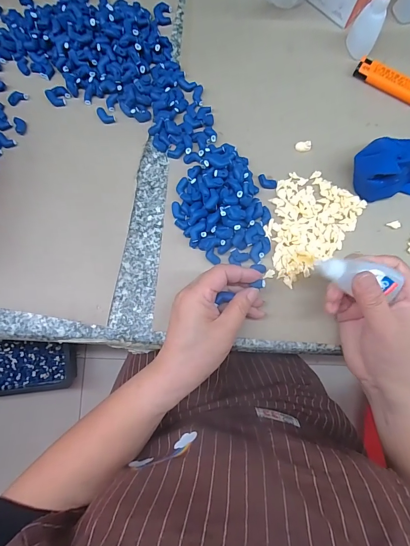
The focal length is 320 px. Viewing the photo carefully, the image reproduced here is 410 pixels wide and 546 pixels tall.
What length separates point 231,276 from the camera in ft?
0.938

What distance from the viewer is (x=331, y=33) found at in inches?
15.41

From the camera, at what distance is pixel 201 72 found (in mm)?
384

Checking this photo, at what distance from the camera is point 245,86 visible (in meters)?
0.381

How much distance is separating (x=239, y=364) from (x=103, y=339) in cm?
21.6

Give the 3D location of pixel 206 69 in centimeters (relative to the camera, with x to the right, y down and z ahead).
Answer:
(0.2, -24.7, 38.5)

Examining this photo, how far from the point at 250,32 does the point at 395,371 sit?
1.356ft

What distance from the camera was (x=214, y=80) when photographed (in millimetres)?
383

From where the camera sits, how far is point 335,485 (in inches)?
8.66

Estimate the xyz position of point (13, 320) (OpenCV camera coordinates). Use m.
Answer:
(-0.198, 0.050, 0.330)

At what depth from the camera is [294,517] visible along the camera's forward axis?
0.617ft

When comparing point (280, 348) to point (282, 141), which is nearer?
point (280, 348)

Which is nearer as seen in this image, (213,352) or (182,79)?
(213,352)

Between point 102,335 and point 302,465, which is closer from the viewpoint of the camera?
point 302,465

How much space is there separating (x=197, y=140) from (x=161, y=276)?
15.8 cm

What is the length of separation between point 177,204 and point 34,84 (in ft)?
0.765

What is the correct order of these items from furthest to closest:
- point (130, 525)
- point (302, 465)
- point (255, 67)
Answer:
point (255, 67)
point (302, 465)
point (130, 525)

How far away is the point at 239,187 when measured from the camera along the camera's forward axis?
327 mm

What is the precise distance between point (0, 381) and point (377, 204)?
116.6 centimetres

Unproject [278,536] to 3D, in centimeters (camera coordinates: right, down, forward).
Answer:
(4.1, 14.8, 17.9)

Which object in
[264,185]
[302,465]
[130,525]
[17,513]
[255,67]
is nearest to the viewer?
[130,525]

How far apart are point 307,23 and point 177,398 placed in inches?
18.06

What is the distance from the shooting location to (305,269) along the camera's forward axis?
1.087 ft
